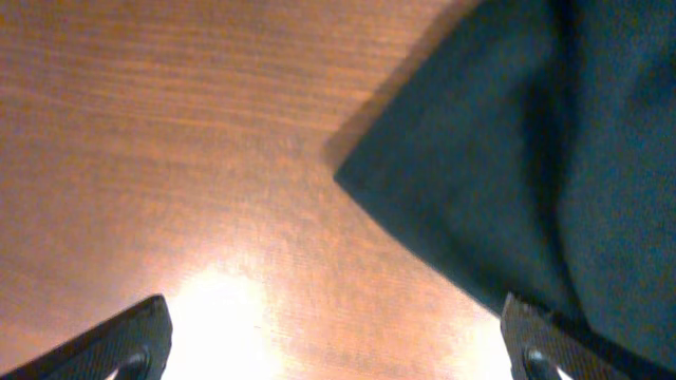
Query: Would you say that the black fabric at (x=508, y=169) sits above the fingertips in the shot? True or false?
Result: True
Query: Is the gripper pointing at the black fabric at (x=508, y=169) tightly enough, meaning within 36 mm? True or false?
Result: False
